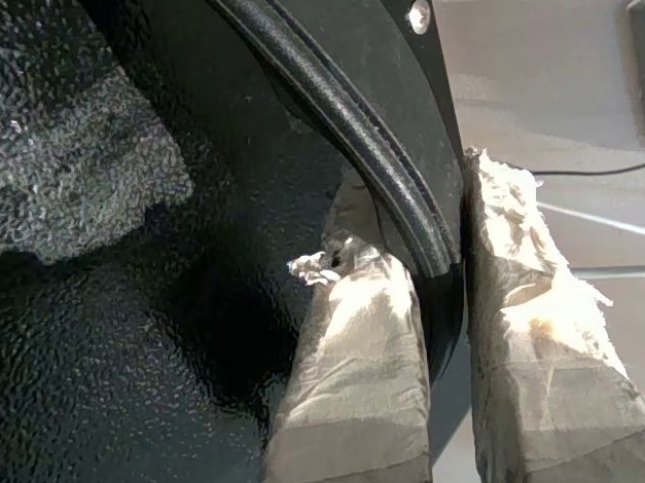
- the surface at (485, 30) depth (from camera) (m): 0.375
- the surface at (639, 94) depth from viewpoint (m): 0.372
- camera range to the surface at (472, 57) (m): 0.407
- nearer of the surface at (578, 57) and the surface at (540, 139): surface at (578, 57)
